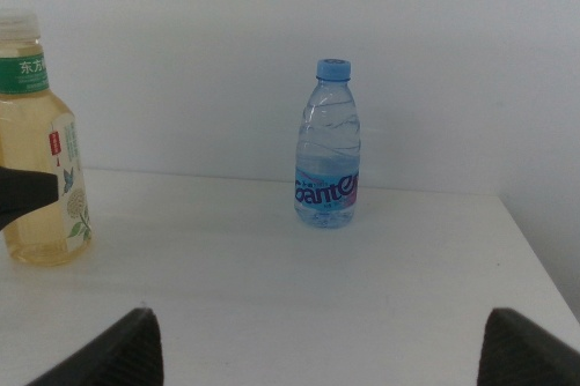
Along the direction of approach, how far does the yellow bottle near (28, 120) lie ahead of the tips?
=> 29.1 cm
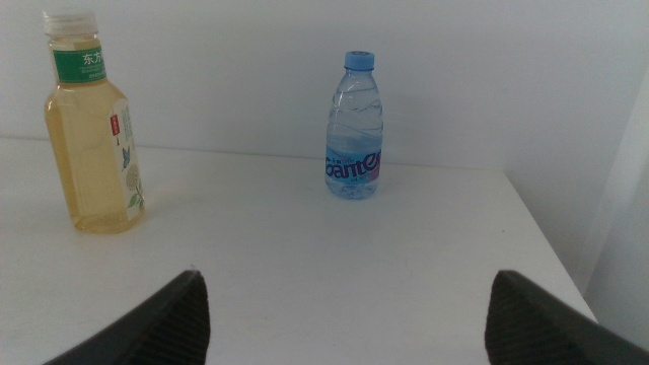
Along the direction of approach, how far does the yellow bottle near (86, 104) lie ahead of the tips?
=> 29.0 cm
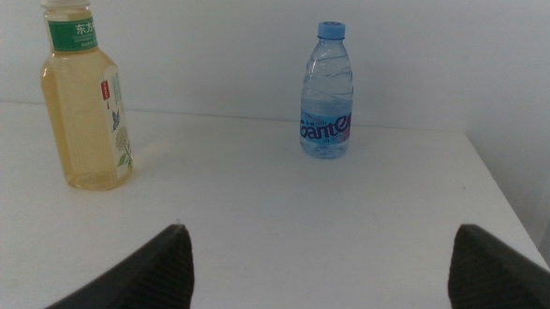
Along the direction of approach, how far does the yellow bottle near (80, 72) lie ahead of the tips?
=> 29.0 cm
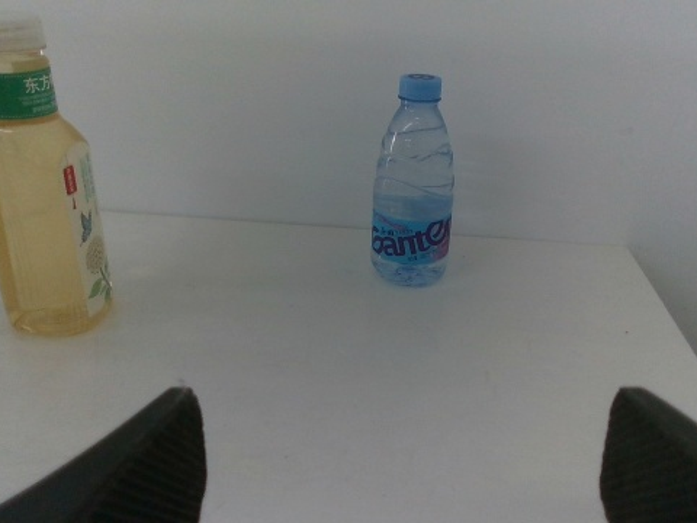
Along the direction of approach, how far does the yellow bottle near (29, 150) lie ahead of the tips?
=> 29.0 cm
